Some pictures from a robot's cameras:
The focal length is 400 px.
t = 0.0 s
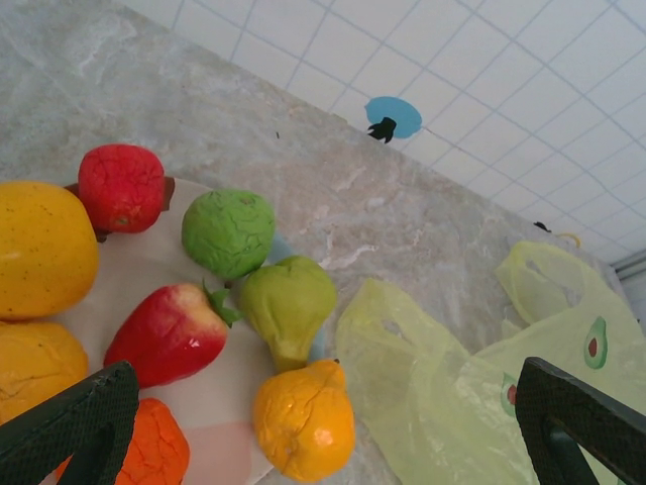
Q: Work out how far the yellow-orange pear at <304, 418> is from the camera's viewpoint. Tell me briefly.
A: Depth: 23.6 cm.
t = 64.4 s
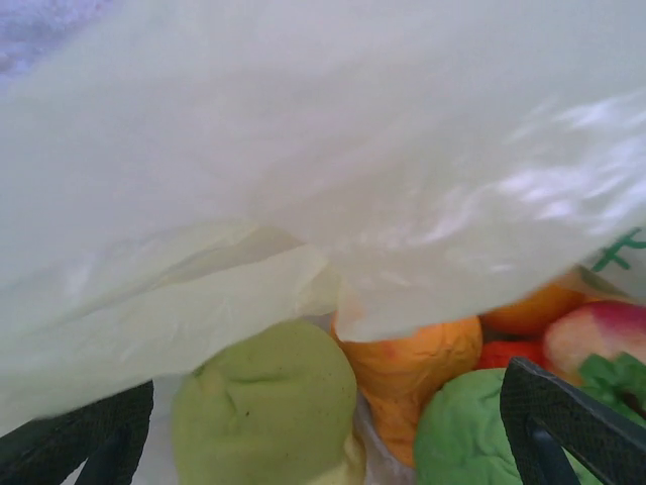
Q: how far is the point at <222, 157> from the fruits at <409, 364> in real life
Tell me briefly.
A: Close to 13.9 cm.
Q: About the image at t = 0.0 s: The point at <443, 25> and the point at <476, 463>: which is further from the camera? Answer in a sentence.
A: The point at <443, 25> sits farther back.
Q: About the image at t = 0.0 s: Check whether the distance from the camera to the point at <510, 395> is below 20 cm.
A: No.
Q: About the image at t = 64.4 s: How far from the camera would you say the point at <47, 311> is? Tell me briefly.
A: Somewhere near 16.7 cm.
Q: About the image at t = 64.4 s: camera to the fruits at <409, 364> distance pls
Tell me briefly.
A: About 15.1 cm from the camera.
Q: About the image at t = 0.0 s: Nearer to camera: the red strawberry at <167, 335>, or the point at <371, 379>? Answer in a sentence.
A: The red strawberry at <167, 335> is in front.
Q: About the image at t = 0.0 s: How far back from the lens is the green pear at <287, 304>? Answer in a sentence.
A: I'd say 27.8 cm.
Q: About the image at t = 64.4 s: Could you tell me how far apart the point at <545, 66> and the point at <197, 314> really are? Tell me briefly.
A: About 24.2 cm.
